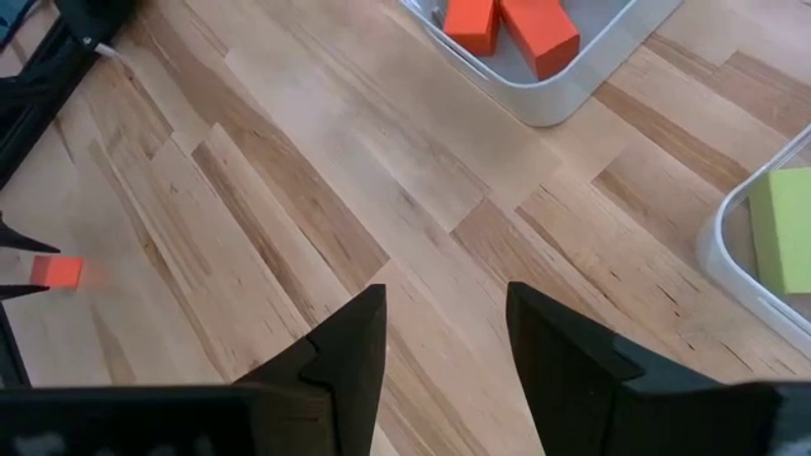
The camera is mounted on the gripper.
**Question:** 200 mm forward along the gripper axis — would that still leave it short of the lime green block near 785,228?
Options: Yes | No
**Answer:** No

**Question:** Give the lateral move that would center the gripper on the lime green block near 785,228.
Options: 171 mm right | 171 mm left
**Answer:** 171 mm right

